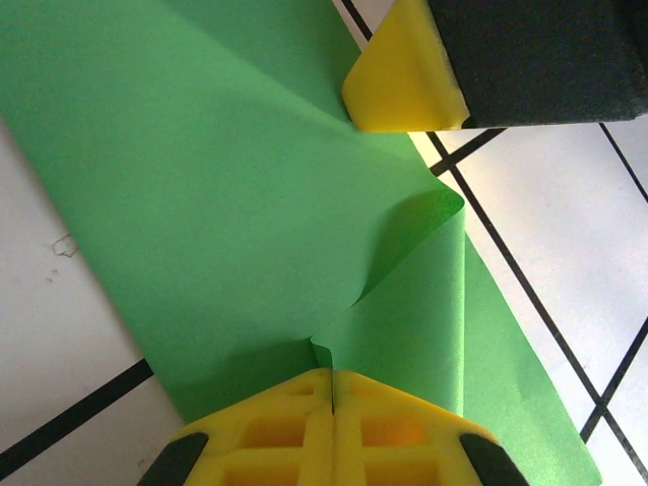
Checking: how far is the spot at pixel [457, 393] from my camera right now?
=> roughly 10.8 cm
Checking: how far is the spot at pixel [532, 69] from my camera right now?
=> roughly 8.0 cm
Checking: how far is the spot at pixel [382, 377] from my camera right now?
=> roughly 10.0 cm
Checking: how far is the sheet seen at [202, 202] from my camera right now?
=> roughly 9.6 cm
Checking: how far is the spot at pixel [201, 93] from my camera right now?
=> roughly 10.3 cm
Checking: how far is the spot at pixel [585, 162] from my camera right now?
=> roughly 17.2 cm
